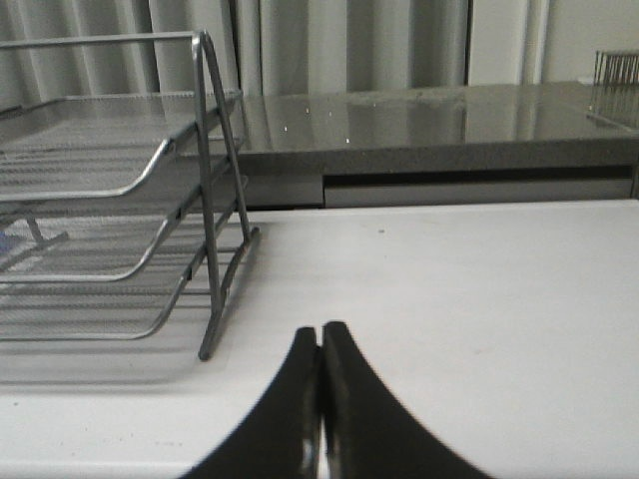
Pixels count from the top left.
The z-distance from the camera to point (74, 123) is 25.6 inches.
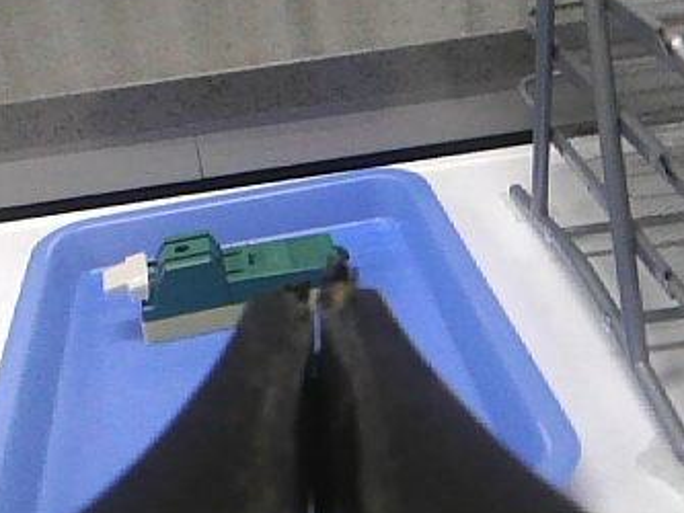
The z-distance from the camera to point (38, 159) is 29.2 inches.
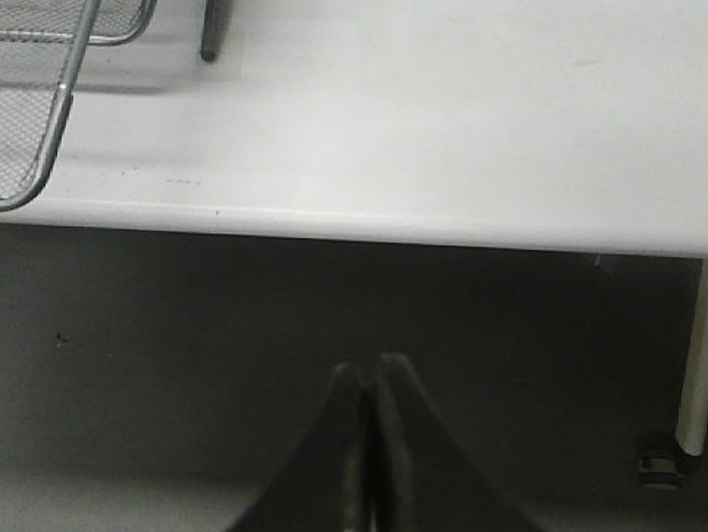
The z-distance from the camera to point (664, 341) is 42.6 inches.
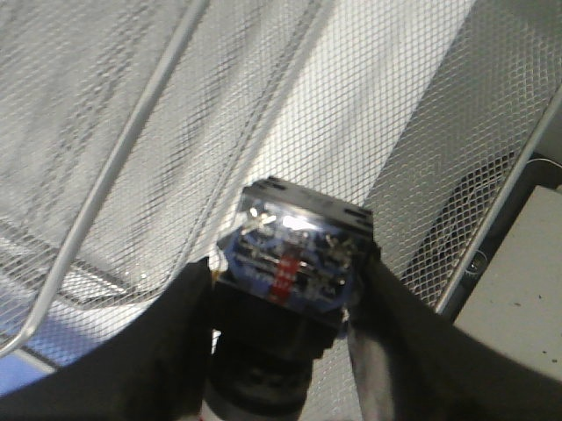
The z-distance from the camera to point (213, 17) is 12.2 inches.
